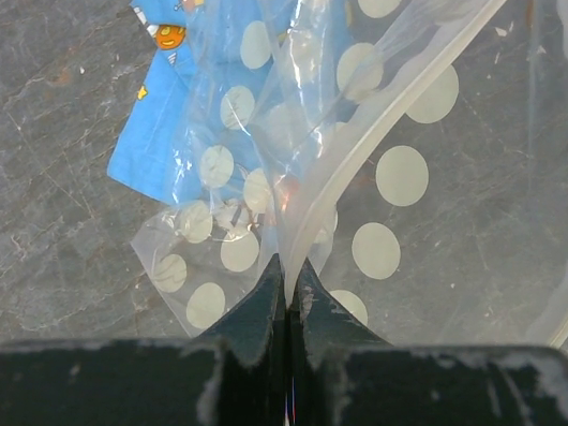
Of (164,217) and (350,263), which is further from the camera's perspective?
(164,217)

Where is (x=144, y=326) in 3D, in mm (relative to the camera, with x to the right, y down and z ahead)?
(-101, 82, 305)

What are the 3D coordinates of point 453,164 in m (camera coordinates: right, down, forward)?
(0.108, -0.031, 0.261)

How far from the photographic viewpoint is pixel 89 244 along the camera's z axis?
322 millimetres

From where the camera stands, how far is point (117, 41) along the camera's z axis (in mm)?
331

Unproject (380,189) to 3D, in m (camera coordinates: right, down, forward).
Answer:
(0.064, -0.015, 0.272)

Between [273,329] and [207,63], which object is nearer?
[273,329]

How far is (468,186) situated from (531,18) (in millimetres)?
114

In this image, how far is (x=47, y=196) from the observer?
335 mm

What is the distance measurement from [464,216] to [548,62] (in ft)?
0.36

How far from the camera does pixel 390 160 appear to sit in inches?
10.74

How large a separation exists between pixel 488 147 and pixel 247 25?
0.18 metres

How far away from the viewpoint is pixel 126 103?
324 mm

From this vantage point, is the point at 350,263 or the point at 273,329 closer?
the point at 273,329

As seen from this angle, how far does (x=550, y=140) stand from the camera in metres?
0.25

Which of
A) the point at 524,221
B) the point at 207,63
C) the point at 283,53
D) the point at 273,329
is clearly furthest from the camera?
the point at 207,63

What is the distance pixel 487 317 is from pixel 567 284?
0.05 metres

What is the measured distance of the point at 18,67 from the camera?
354 mm

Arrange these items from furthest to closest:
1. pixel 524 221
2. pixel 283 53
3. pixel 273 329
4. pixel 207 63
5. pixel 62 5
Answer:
pixel 62 5 > pixel 207 63 > pixel 283 53 > pixel 524 221 > pixel 273 329

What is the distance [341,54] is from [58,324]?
0.29m

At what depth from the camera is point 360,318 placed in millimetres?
268

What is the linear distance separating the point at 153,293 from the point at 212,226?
66 mm

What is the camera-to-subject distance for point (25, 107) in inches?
13.70
